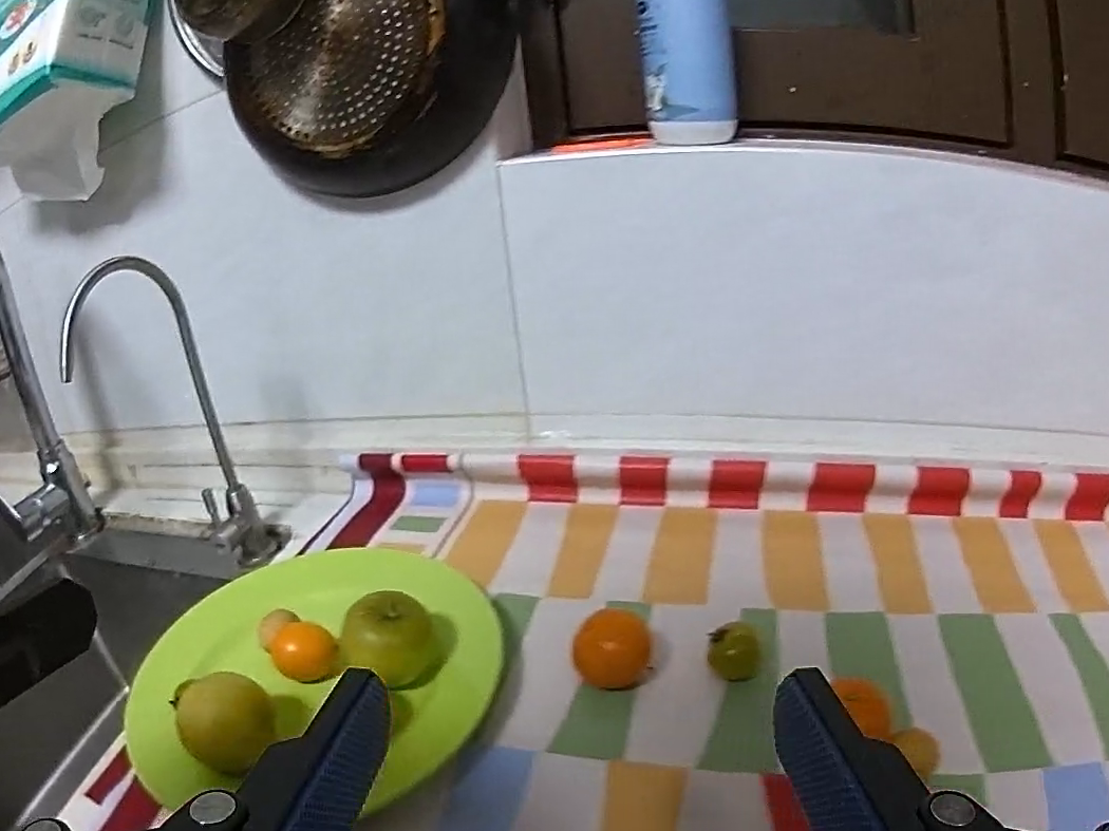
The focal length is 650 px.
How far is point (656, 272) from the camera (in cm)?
40.7
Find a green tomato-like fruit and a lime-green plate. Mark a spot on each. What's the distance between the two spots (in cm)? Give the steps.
Green tomato-like fruit: pixel (388, 637), depth ≈ 30.1 cm
Lime-green plate: pixel (434, 718), depth ≈ 29.0 cm
Gap in the image plane ≈ 4.4 cm
Depth gap = 30.1 − 29.0 = 1.1 cm
Total distance = √(gap in the image plane² + depth gap²) = √(4.4² + 1.1²) = 4.5 cm
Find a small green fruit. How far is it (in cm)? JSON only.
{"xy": [733, 646], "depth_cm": 30.6}
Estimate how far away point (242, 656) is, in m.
0.34
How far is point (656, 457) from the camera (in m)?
0.45
